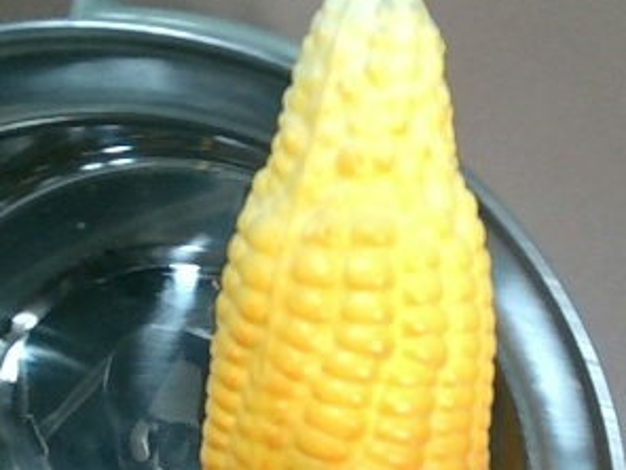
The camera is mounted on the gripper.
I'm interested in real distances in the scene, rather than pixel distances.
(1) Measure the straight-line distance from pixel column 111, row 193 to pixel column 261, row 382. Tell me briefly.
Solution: I get 11.2 centimetres.
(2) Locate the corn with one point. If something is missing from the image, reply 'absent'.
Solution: column 350, row 407
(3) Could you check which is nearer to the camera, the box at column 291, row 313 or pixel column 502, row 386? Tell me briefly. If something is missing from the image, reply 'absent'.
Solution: absent
